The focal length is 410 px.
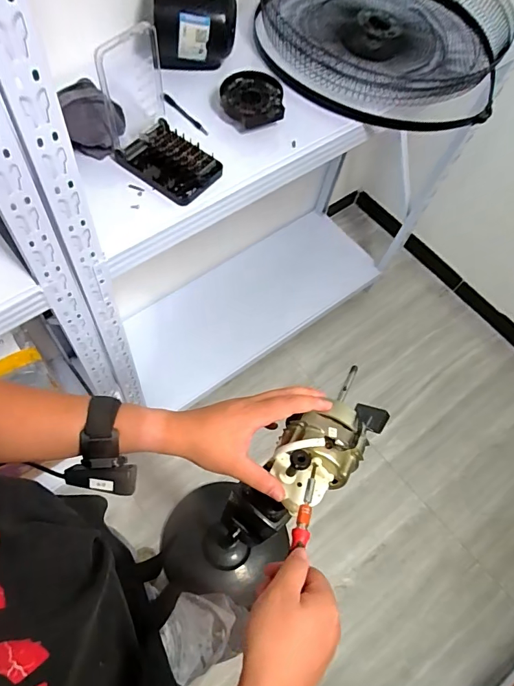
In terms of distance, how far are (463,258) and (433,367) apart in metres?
0.481

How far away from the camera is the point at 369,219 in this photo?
7.079 feet

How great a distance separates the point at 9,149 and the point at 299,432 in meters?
0.436

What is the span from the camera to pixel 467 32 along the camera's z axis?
3.725 ft

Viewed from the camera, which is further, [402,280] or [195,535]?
[402,280]

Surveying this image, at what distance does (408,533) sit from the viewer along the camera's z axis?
1.383m

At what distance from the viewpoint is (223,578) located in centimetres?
123.9

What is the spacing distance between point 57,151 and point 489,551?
1.681 meters

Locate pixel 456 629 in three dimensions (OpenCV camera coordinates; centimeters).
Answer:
(63.2, 92.1, 124.5)

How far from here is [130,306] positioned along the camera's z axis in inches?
58.49

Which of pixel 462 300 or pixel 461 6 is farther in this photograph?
pixel 462 300

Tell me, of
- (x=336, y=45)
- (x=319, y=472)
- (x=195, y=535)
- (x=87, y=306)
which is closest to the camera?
(x=319, y=472)

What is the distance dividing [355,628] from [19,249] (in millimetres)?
1367

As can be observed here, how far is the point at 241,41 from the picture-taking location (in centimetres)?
104.3

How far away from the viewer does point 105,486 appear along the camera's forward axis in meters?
0.393

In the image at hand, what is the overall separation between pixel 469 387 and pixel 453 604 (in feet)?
2.718

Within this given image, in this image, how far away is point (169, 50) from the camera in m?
0.909

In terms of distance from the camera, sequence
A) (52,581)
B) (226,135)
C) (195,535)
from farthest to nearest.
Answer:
(195,535)
(226,135)
(52,581)

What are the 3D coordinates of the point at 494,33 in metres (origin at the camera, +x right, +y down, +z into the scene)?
(0.533, -0.687, 1.169)

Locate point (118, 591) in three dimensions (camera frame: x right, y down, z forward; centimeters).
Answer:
(-14.0, 25.1, 36.6)

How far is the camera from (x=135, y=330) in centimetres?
148.4

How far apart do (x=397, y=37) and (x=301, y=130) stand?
1.216 feet

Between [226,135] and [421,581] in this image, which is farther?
[421,581]
